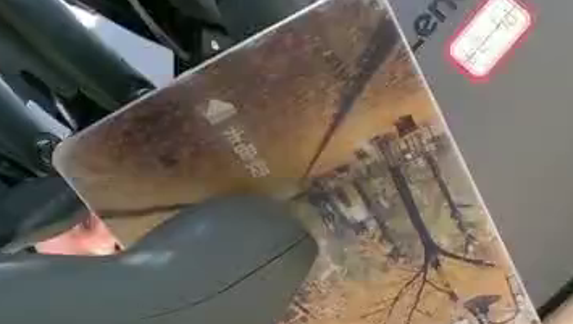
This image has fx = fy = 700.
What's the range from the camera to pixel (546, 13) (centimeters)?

Its depth is about 33.6cm.

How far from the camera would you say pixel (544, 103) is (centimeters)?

It's roughly 33.8cm from the lens.

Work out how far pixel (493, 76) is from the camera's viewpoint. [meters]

0.341m or so.

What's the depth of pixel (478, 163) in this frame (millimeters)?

Estimated at 343mm.

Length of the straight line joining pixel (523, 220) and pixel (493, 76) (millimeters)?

Somewhere around 71mm.

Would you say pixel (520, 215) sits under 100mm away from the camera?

no

